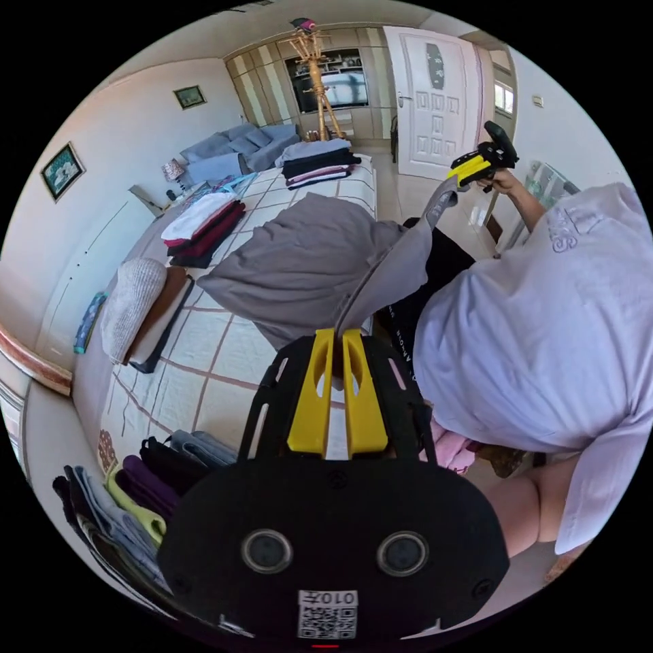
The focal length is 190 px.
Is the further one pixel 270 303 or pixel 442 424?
pixel 270 303

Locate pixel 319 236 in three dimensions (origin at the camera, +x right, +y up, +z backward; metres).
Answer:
(-0.034, 0.307, -0.558)

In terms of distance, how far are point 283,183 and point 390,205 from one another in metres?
1.202

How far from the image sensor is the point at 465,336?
0.287 m

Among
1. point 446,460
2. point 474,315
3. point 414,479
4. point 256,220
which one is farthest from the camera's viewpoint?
point 256,220

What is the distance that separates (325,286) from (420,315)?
0.246 m

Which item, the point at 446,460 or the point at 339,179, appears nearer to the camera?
the point at 446,460

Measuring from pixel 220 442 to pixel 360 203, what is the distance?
91.9 cm

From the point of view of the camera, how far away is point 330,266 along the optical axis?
0.502 m

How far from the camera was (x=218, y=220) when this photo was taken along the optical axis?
629 millimetres

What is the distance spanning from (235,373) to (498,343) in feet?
1.766

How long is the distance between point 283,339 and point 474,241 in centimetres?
179.0

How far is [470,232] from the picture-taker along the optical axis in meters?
1.301

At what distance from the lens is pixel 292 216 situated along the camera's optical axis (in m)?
0.643

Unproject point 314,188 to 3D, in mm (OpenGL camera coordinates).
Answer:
(-75, 705, -766)

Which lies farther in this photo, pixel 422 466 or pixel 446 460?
pixel 446 460

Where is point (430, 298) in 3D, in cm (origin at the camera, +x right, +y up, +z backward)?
(24.8, 8.5, -42.5)

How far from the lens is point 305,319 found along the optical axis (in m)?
0.448

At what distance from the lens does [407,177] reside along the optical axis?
185.7 centimetres

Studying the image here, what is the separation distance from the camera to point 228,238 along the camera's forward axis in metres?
0.703

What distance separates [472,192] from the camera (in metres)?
1.601

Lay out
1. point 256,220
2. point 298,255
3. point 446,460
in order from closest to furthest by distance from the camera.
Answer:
point 446,460 < point 298,255 < point 256,220

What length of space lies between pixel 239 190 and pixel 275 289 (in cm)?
106.0
